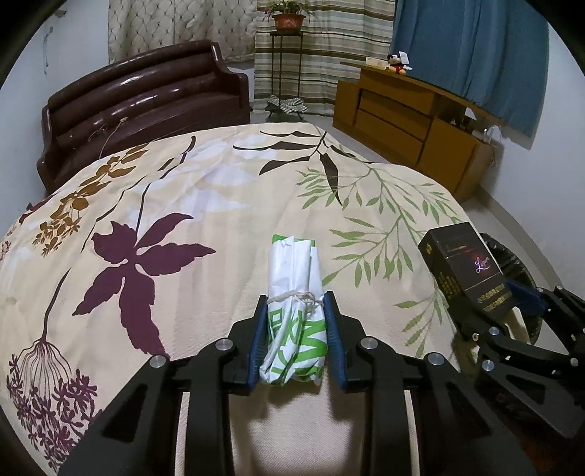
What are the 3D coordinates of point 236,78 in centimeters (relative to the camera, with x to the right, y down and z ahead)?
(-51.7, -144.0, 148.4)

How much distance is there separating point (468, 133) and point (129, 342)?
1536 millimetres

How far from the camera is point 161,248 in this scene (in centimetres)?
14.8

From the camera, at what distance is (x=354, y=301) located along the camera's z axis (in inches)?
5.27

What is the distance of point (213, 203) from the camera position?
0.185 metres

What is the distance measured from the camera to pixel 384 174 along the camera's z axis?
0.779 feet

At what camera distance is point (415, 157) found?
1.277 meters

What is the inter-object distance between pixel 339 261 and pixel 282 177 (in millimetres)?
108

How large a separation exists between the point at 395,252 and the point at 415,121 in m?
1.446

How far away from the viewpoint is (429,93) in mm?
921

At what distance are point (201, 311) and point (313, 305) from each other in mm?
67

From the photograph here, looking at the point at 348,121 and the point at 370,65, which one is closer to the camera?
the point at 370,65

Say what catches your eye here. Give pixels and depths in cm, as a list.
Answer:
- plant stand (281, 62): 163.7 cm
- dark leather sofa (146, 110): 136.1 cm
- leaf-print bed cover (204, 205): 18.3 cm

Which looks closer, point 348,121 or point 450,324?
point 450,324

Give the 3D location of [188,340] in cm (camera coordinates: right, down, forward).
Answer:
(-6.1, 5.4, 10.9)

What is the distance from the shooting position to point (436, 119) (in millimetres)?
992

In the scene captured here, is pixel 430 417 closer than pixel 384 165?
Yes

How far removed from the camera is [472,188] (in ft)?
3.869
